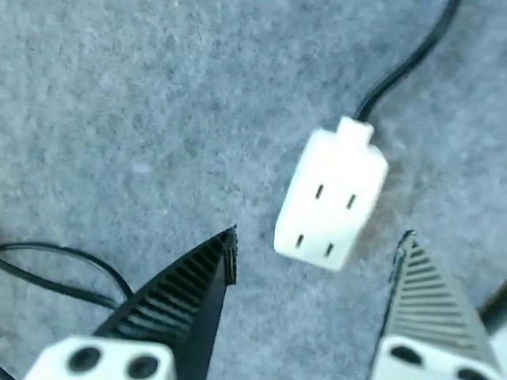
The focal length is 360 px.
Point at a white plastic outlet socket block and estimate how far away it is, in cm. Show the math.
Pixel: (331, 198)
Edge pixels: (307, 262), (359, 122)
Size in pixels = √((359 - 307)² + (262 - 122)²) = 149 px
Actual size ≈ 5.5 cm
Distance = focal length × actual size / size in pixels = 360 × 5.5 / 149 = 13.3 cm
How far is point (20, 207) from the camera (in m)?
0.185
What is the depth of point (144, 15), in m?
0.135
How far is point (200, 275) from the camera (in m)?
0.106
